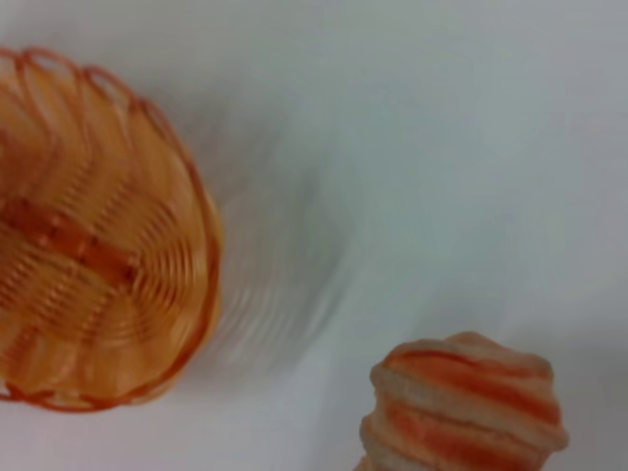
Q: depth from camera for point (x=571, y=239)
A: 236 mm.
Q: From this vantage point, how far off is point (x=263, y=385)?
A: 253 mm.
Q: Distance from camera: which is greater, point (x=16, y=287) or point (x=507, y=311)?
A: Point (x=16, y=287).
